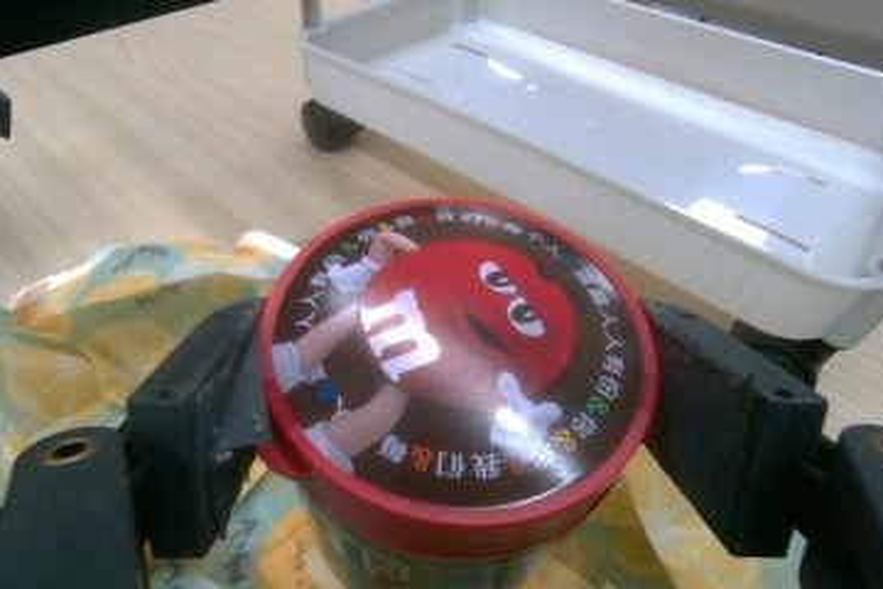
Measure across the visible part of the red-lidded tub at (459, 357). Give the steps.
True size ≈ 5.7 cm
Edge pixels: (269, 397), (657, 388)
Size in pixels = √((657 - 269)² + (397 - 388)²) = 388 px
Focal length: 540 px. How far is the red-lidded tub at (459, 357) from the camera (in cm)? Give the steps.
Depth = focal length · true size / size in pixels = 540 · 5.7 / 388 = 7.9 cm
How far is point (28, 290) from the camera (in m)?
0.222
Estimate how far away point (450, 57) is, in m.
0.382
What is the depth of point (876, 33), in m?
1.304
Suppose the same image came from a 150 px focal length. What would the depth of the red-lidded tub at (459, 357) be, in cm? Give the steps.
Depth = focal length · true size / size in pixels = 150 · 5.7 / 388 = 2.2 cm
